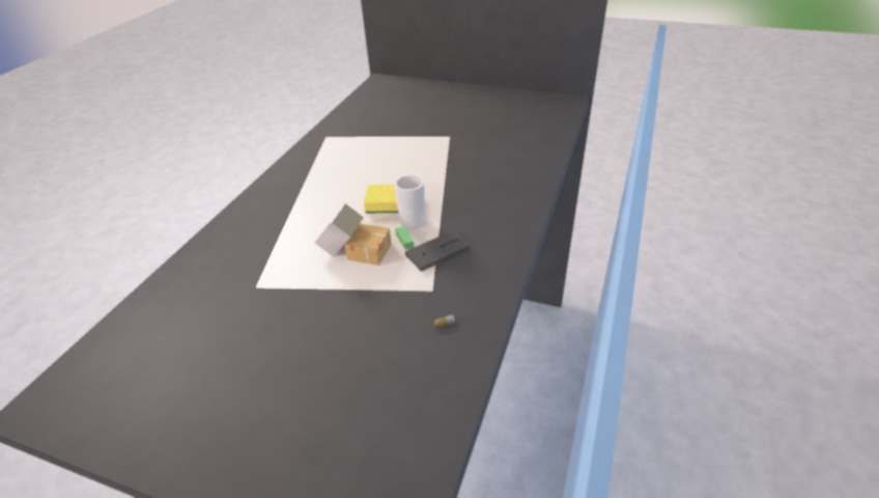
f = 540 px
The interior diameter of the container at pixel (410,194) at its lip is 5.4 cm.
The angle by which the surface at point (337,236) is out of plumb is 0 deg.
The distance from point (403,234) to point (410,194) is 8.8 cm.
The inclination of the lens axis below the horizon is 40 deg.
